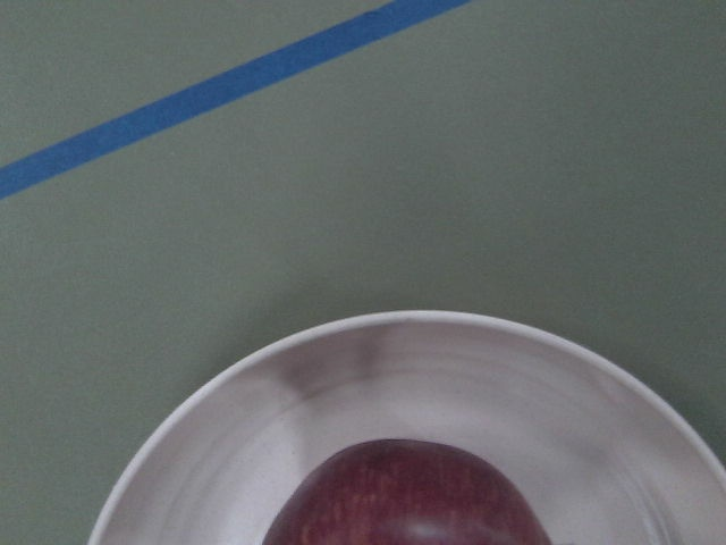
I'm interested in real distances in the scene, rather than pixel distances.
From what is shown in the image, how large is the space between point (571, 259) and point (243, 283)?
0.357 ft

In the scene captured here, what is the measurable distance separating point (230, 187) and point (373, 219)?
49 mm

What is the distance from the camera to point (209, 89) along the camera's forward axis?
0.176 m

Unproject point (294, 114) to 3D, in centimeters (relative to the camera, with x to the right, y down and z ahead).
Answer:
(-2.3, -5.4, 17.6)

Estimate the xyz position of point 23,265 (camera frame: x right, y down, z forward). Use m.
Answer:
(-0.114, -0.003, 0.177)

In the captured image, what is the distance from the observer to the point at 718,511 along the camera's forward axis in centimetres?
15.0

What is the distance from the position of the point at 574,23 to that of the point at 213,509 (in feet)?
0.645

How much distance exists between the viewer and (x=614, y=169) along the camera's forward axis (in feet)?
0.570

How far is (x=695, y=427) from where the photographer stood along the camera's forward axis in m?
0.172

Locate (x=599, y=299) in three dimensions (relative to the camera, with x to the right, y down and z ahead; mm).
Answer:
(78, 8, 173)

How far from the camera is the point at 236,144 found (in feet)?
0.578

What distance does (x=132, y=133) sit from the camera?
177mm

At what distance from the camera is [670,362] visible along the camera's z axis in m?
0.173

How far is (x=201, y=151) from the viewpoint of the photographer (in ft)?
0.578

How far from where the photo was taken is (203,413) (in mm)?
151

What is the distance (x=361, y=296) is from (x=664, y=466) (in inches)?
4.10

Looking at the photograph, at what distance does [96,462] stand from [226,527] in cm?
4.9

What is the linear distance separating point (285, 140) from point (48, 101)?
8.2cm
